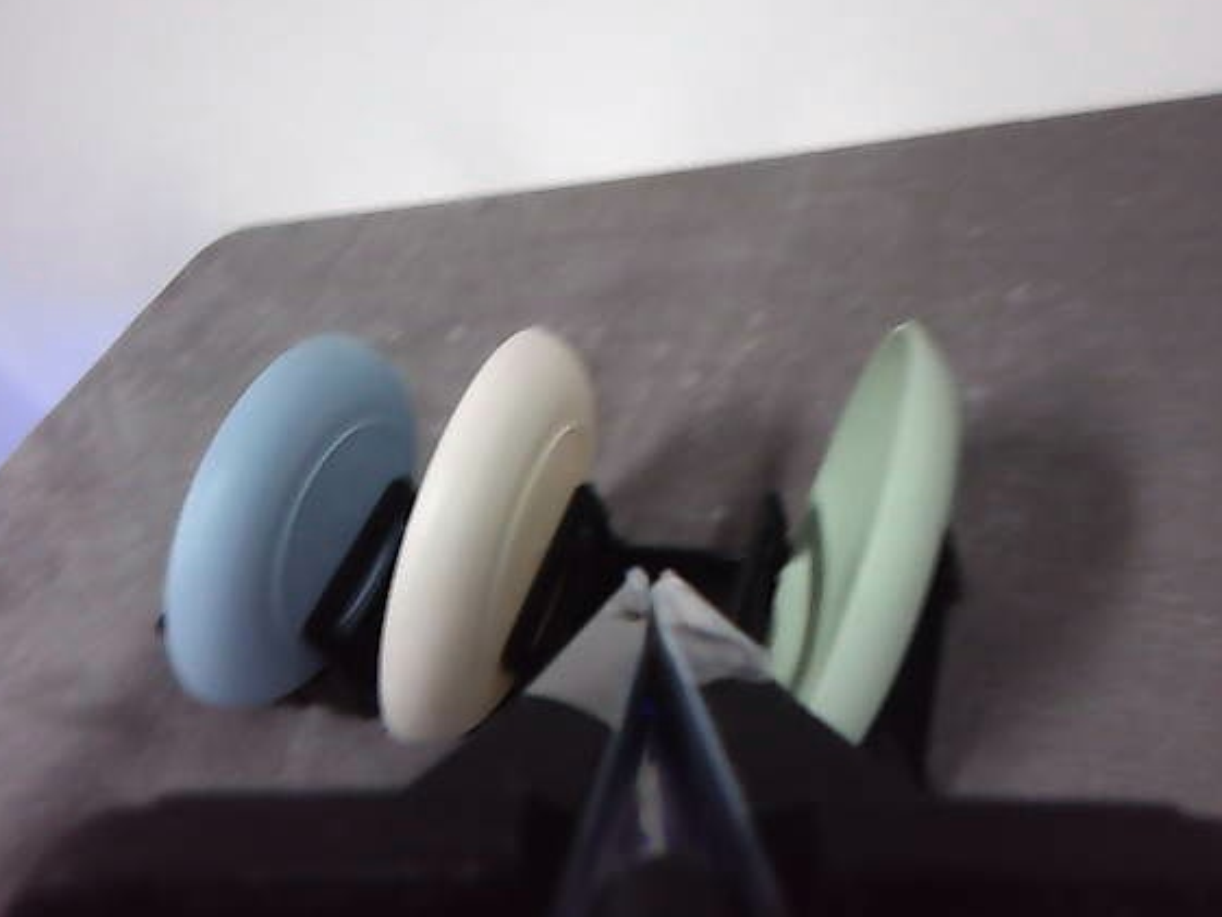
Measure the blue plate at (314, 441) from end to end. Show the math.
True size ≈ 18.3 cm
Edges: (198, 699), (363, 345)
Size in the image = √((363 - 198)² + (699 - 345)²) = 391 px
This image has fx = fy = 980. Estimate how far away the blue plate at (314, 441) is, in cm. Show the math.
Distance = focal length · true size / size in the image = 980 · 18.3 / 391 = 45.9 cm
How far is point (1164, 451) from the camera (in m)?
0.485
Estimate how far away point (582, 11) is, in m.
0.775
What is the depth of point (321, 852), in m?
0.054
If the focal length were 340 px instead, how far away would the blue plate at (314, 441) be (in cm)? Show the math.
Distance = focal length · true size / size in the image = 340 · 18.3 / 391 = 15.9 cm
